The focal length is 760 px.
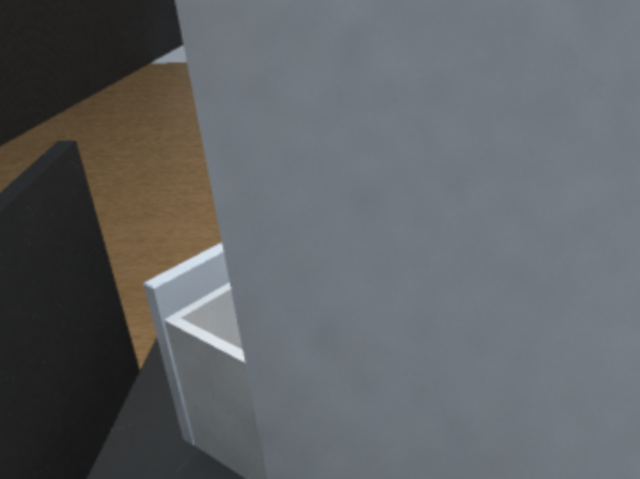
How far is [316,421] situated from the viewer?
425mm

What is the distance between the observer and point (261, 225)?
1.258 feet

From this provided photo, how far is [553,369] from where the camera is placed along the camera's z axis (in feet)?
0.935

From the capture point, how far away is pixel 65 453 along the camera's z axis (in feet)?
2.576

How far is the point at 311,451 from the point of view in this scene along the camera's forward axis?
0.444 meters

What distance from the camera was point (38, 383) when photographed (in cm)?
74.1

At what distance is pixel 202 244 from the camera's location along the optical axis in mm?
2862

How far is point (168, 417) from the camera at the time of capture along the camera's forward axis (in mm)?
674
